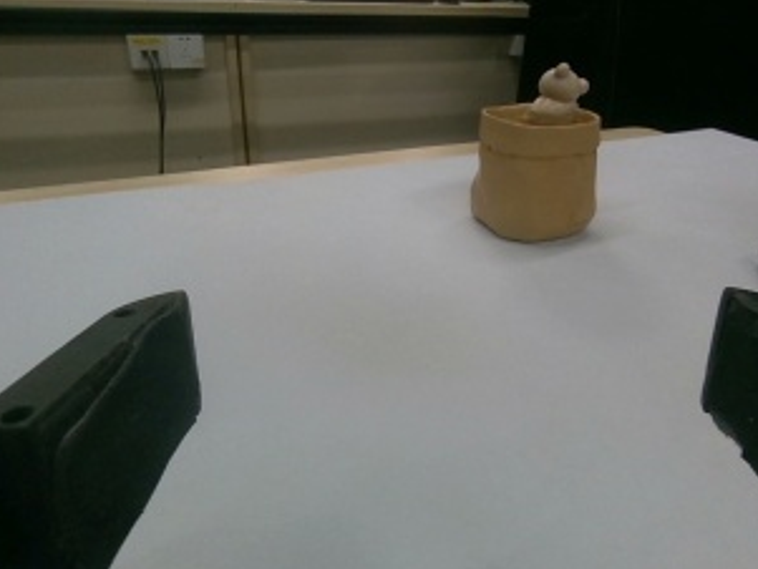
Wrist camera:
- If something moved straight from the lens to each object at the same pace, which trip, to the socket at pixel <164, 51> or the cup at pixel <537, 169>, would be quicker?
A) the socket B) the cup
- B) the cup
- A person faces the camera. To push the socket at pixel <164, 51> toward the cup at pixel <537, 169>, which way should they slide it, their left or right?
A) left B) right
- A) left
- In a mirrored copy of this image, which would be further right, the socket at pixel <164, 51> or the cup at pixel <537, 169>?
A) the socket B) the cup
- A) the socket
